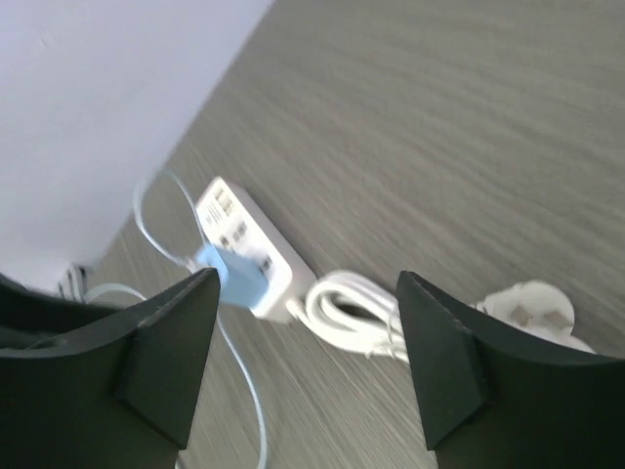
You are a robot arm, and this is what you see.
How far off is the surface at [48, 399] from whoever took this picture? Answer in cm. Tell me briefly.
Estimated at 5.6 centimetres.

how much further is the surface at [261, 71] than the surface at [142, 343] from the cam
Answer in cm. Tell me briefly.
The surface at [261, 71] is farther by 35.9 centimetres.

How far away from the viewer does the surface at [203, 292] sit? Answer in cm. Tell me briefly.
Close to 13.1 centimetres.

Could you estimate how far the surface at [165, 346] is from the camera? Answer in cm. Tell me briefly.
That's 9.9 centimetres.

The surface at [374, 21] and the surface at [159, 391]: which is further from the camera? Tell me briefly.
The surface at [374, 21].

Find the real distance, not the image one, between the surface at [261, 71] and the surface at [203, 292]. Answer in cm. Tell me briefly.
Roughly 37.8 centimetres.

The surface at [159, 391] and the surface at [374, 21]: distance? Answer in cm. Tell me briefly.
I'd say 36.2 centimetres.

